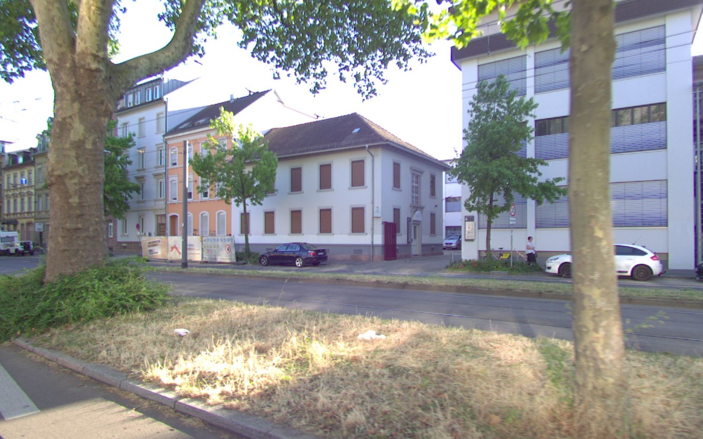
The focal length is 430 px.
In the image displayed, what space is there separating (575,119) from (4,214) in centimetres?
8149

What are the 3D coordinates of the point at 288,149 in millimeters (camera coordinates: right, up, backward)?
(-5109, 5504, -34947)

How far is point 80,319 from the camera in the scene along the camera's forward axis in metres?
7.62

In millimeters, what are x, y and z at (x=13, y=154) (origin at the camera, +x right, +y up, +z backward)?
(-52101, 9768, -65569)

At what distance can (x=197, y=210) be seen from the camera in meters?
39.9

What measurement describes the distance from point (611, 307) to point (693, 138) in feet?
52.3

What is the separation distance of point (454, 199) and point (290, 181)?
30.1 m

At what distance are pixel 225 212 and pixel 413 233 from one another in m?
16.5

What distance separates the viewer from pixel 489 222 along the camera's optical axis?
70.4 feet

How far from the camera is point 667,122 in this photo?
21.5m

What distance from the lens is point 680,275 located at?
59.7 ft

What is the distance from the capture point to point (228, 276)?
59.6 feet

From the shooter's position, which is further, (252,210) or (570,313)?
(252,210)

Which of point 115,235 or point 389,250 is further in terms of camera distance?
point 115,235

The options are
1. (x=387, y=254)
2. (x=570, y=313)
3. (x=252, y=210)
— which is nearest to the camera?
(x=570, y=313)

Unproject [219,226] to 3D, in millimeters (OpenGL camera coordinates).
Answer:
(-11819, -569, -38488)

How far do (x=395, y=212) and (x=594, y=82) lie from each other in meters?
28.9

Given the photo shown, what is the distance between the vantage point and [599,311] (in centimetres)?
930

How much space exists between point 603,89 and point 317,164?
30.5 m

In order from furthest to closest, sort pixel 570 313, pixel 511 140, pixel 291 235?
1. pixel 291 235
2. pixel 511 140
3. pixel 570 313

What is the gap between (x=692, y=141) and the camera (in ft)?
68.7

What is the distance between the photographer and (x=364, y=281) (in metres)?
14.7

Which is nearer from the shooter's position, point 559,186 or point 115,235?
point 559,186
